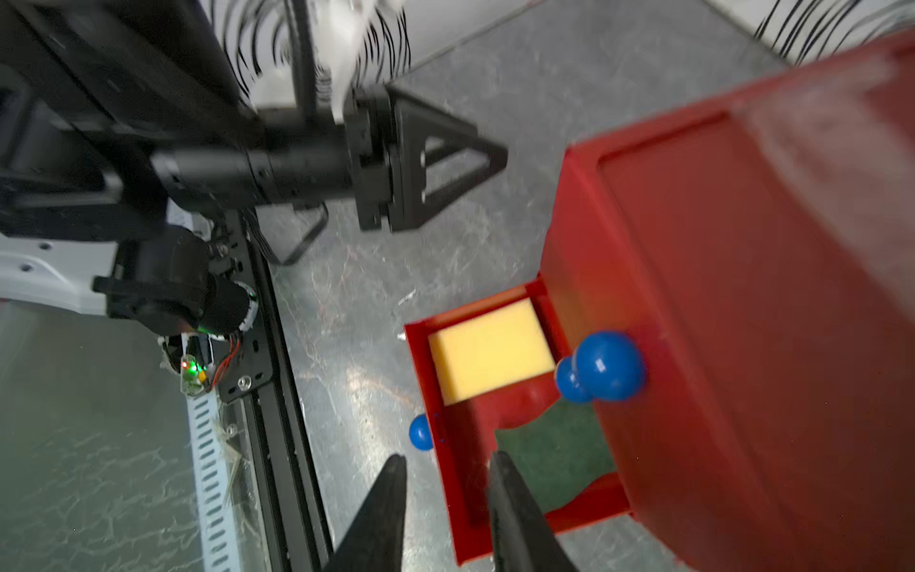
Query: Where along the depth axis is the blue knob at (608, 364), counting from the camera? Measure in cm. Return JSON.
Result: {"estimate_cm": 14.5}
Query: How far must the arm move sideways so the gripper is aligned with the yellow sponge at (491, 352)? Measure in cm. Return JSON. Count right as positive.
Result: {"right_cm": 4.1}
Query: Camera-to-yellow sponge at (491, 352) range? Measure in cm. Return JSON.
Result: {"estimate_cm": 33.1}
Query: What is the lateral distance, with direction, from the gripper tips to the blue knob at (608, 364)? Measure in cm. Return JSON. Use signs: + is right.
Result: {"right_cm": 7.1}
